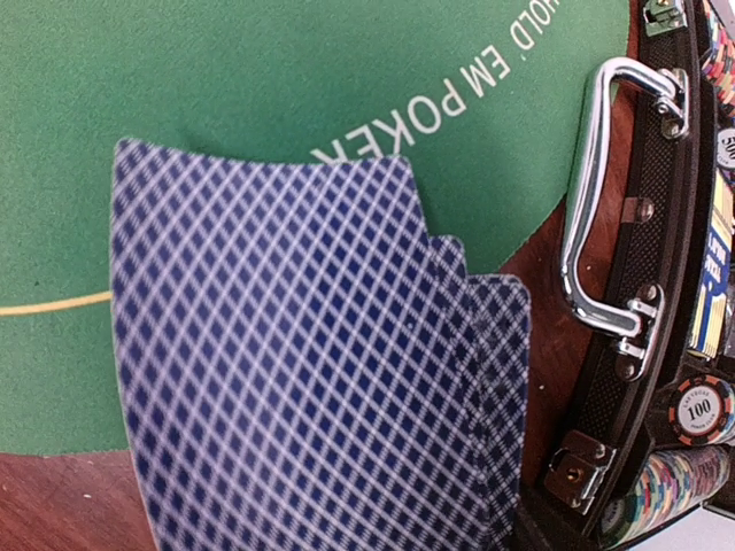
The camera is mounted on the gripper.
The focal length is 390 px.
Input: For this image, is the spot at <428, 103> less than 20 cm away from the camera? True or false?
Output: True.
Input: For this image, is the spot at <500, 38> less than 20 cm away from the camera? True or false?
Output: True.
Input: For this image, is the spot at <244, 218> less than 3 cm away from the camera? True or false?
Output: False.
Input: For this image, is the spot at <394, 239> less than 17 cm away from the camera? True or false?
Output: True.
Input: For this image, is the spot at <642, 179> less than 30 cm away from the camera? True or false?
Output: True.
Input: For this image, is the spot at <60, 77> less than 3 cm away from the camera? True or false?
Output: False.
